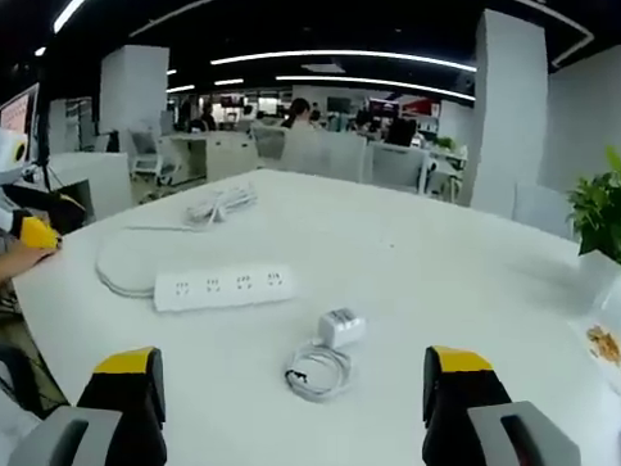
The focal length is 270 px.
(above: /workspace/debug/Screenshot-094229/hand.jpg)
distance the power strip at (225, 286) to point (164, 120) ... 166 inches.
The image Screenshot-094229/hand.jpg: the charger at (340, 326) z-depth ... 12 inches.
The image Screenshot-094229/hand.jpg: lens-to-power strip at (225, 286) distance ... 14 inches.
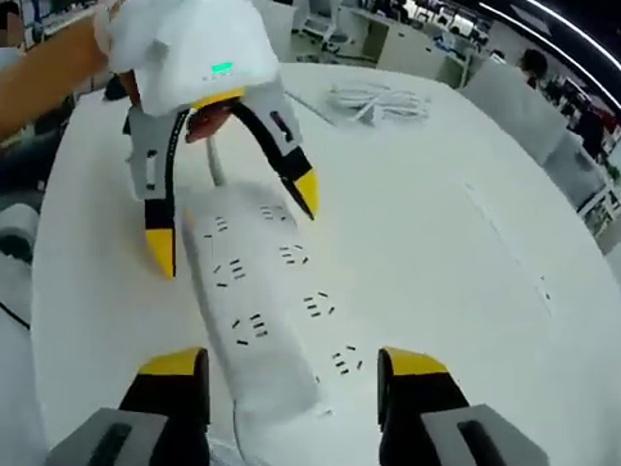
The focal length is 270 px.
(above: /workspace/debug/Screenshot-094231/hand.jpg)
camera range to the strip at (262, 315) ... 7 inches.
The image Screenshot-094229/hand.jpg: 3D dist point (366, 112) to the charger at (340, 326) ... 206 inches.
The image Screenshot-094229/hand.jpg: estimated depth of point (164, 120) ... 138 inches.
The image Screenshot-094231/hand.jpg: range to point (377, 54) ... 106 inches.
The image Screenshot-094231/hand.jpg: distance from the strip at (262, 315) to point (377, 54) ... 137 inches.
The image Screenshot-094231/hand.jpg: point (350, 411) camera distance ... 7 inches.
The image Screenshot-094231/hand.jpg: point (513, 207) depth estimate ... 16 inches.
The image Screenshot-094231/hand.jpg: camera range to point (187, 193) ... 10 inches.
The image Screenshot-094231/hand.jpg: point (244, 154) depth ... 12 inches.
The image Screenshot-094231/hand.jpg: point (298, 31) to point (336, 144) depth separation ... 87 inches.
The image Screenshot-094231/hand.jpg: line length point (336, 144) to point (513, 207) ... 14 inches.
